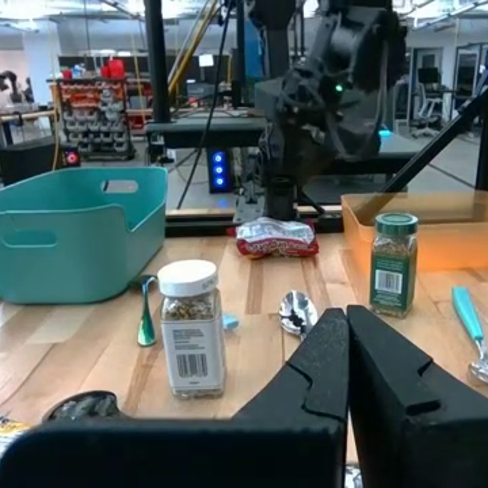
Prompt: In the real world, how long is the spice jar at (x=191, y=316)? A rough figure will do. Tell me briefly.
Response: close to 4 inches

